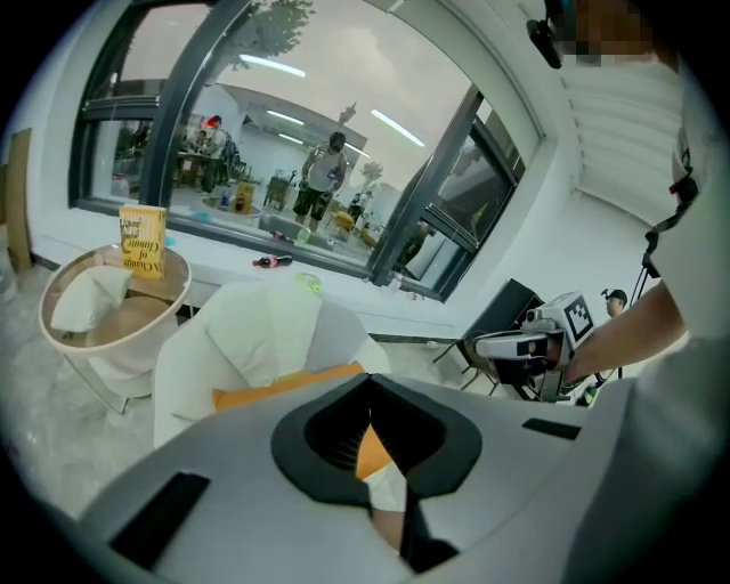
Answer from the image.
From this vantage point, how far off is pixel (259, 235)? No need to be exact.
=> The estimated depth of pixel (259, 235) from the camera is 102 centimeters.
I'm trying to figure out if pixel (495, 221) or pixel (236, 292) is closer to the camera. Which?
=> Of pixel (495, 221) and pixel (236, 292), the camera is closer to pixel (236, 292).
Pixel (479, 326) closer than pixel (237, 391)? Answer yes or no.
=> no
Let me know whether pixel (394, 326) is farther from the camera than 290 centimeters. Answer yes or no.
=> no
